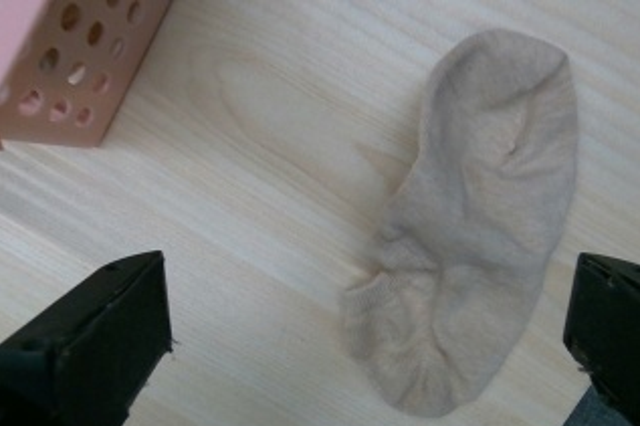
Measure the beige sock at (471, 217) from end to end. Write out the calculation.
Real size ~ 17.0 cm
Opposite edges: (398, 406), (540, 41)
Apparent size = sqrt((540 - 398)**2 + (406 - 41)**2) = 392 px
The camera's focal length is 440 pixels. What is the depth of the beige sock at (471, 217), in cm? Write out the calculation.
Depth = focal length * real size / apparent size = 440 * 17.0 / 392 = 19.1 cm
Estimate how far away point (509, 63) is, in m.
0.183
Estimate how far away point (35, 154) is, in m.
0.198
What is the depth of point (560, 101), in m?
0.184
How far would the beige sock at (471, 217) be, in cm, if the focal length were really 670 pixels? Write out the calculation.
Depth = focal length * real size / apparent size = 670 * 17.0 / 392 = 29.1 cm
